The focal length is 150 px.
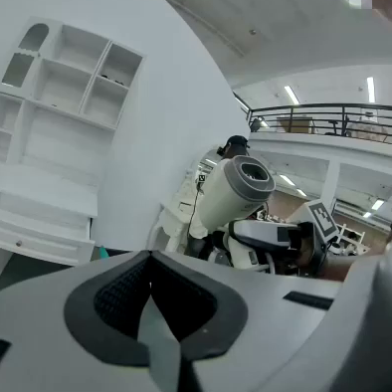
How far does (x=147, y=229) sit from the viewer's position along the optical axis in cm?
159.3

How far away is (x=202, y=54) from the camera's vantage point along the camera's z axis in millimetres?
1354

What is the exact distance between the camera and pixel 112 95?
95.5 centimetres

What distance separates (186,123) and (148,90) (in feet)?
1.693

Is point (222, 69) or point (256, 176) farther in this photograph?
point (222, 69)

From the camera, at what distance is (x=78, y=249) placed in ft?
1.553

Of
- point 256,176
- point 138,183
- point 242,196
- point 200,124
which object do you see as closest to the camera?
point 242,196

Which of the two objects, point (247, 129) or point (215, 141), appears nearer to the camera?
point (215, 141)

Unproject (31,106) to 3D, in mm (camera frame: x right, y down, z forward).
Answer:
(-1117, -627, 525)

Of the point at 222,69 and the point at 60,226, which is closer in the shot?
the point at 60,226

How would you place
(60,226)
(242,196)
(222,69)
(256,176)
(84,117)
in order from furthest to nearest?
(222,69) → (84,117) → (60,226) → (256,176) → (242,196)

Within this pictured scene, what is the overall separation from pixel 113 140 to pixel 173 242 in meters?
0.997

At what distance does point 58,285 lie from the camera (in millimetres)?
48

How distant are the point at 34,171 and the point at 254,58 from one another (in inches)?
236.12

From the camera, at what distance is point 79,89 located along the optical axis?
776 mm

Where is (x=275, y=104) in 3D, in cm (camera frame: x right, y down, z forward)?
(288.2, -293.7, 456.7)

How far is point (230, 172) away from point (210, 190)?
0.049 meters

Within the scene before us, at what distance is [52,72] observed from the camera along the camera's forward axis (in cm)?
56.5

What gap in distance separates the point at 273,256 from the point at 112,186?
52.39 inches

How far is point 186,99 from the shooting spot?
55.27 inches

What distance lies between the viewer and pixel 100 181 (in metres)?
0.962

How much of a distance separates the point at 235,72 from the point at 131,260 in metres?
5.700

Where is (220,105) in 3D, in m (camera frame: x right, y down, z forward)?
(0.351, -1.088, 1.698)
